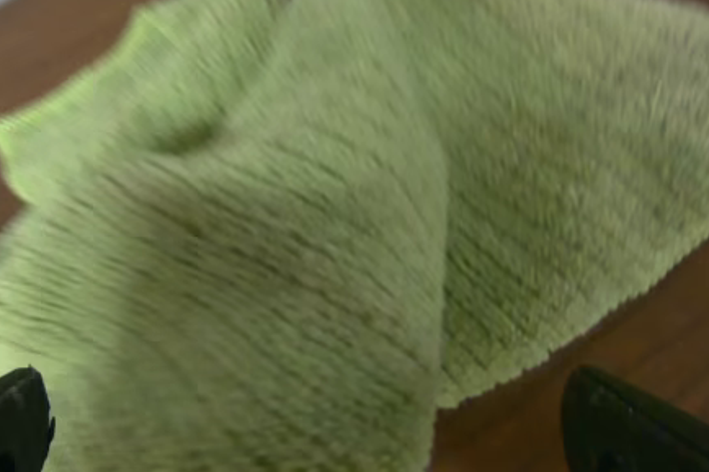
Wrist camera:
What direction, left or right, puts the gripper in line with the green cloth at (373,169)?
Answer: right
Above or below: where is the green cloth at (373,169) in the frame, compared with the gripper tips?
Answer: above
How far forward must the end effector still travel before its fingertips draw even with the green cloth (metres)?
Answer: 0.038
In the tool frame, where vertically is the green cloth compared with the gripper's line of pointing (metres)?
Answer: up by 0.032
